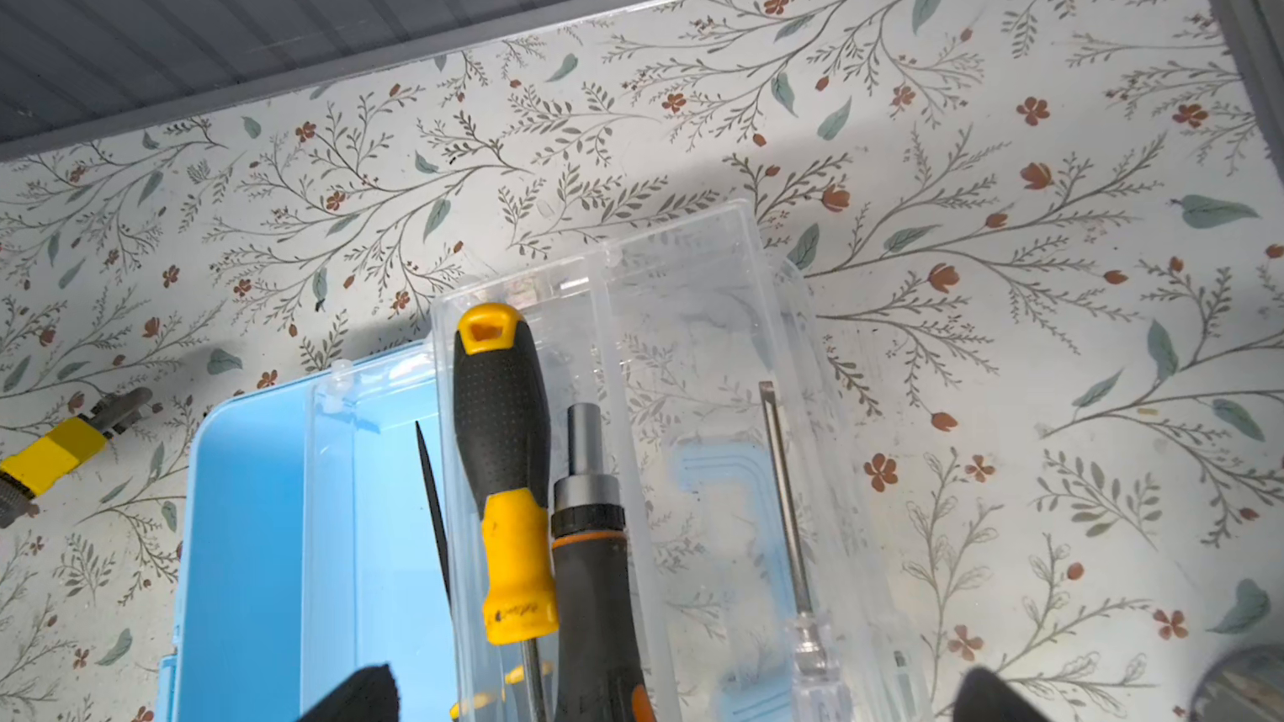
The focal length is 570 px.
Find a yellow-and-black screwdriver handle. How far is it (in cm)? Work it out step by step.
Position in the image: (499, 395)
Edges: (484, 305), (532, 639)
Size in the image = sqrt((532 - 484)^2 + (639 - 305)^2) = 337 px
Real size ≈ 10.5 cm
Depth = focal length * real size / size in the image = 570 * 10.5 / 337 = 17.8 cm
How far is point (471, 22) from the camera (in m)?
0.468
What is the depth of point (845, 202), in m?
0.330
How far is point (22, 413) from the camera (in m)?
0.432
